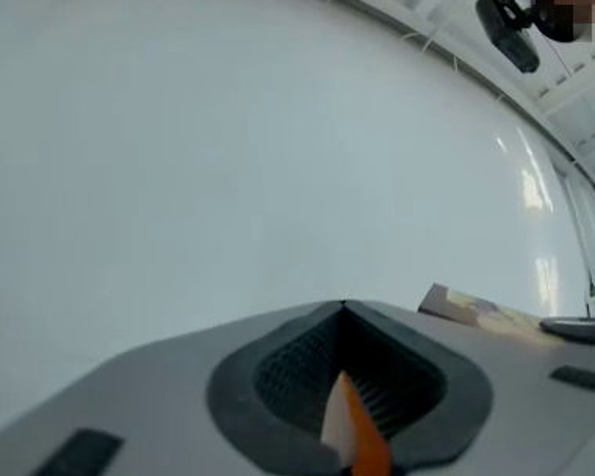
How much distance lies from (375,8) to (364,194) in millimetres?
1276

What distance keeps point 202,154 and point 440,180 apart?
93.6 centimetres

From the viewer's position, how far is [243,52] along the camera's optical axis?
763 mm

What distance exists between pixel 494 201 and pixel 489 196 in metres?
0.041

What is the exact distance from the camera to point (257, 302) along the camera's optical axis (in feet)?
1.905

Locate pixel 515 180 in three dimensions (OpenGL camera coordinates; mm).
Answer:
(1443, 322, -1139)

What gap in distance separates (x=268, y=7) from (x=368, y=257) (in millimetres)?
1342

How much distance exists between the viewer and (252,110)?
0.710 metres

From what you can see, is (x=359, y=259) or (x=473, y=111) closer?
(x=359, y=259)

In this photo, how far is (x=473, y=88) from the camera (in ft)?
4.433

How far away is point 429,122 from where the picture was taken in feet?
3.261

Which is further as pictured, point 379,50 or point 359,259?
point 379,50

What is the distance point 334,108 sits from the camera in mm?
819

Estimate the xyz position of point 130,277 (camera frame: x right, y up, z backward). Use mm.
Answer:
(-380, -102, -510)

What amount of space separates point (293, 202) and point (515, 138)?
6.728 feet

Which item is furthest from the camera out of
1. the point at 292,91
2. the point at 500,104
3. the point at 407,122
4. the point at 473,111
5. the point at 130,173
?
the point at 500,104

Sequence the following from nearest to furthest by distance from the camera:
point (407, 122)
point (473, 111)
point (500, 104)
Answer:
point (407, 122), point (473, 111), point (500, 104)

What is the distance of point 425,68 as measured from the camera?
46.45 inches

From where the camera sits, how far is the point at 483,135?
1.152 m

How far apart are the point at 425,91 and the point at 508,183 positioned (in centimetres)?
79.5

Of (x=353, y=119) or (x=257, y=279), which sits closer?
(x=257, y=279)

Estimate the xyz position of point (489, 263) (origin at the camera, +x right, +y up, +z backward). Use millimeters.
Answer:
(830, -151, -851)

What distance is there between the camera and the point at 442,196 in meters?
0.868
